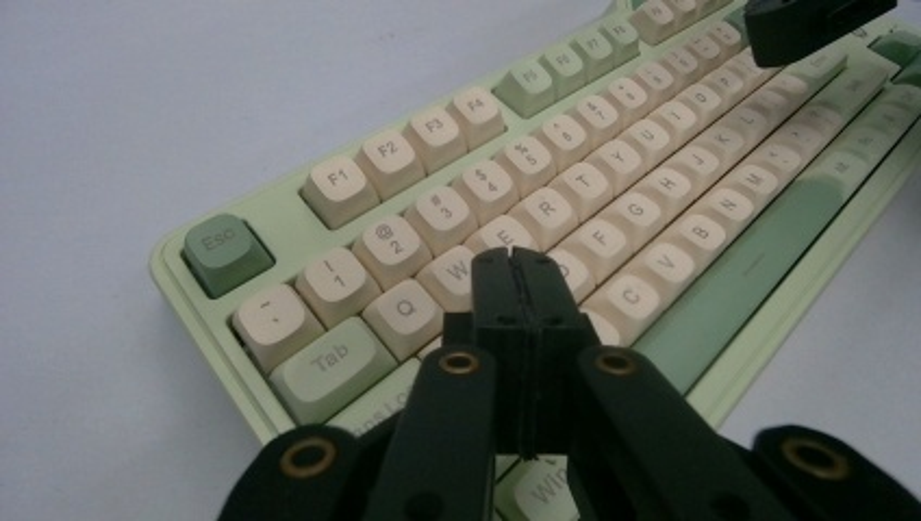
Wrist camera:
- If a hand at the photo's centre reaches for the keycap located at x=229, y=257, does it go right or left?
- Left.
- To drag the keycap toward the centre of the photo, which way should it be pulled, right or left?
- Right.
